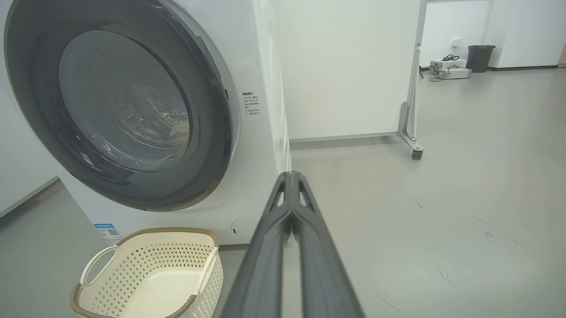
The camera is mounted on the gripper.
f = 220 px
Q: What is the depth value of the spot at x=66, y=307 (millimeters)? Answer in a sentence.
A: I'd estimate 536 mm.
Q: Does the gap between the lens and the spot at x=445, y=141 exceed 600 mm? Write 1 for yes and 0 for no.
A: 1
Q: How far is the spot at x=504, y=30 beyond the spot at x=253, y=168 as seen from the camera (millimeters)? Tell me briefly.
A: About 1867 mm.
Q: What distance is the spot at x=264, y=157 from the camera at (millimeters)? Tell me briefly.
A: 485 mm or so.
